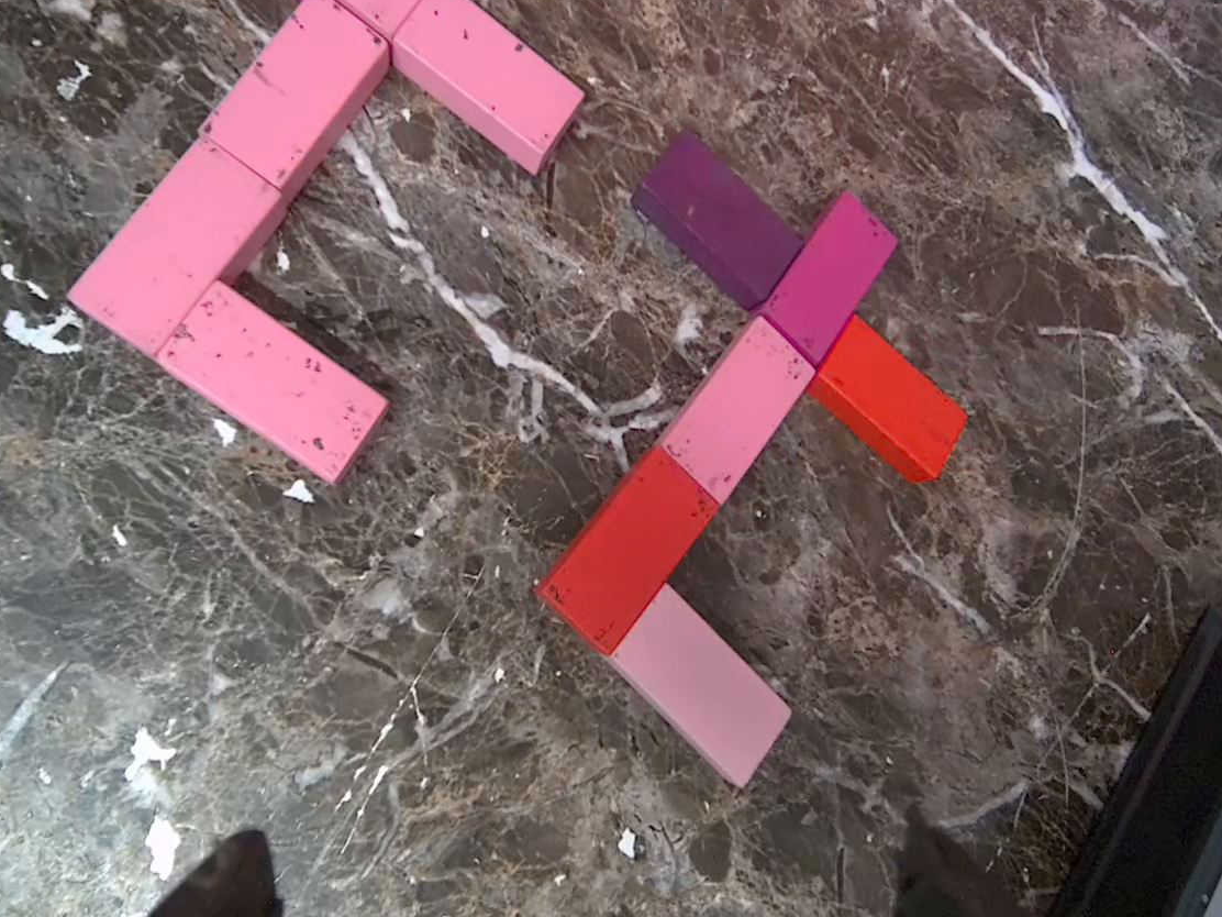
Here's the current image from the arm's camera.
[request] Before I do anything, I need to know how wide the pale pink block at pixel <454, 51> is. Measure in centimetres. Answer in JSON.
[reply] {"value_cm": 3.2}
[request] Looking at this picture, how long is the pale pink block at pixel <454, 51>? Measure in centimetres. Answer in JSON.
[reply] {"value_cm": 6.1}
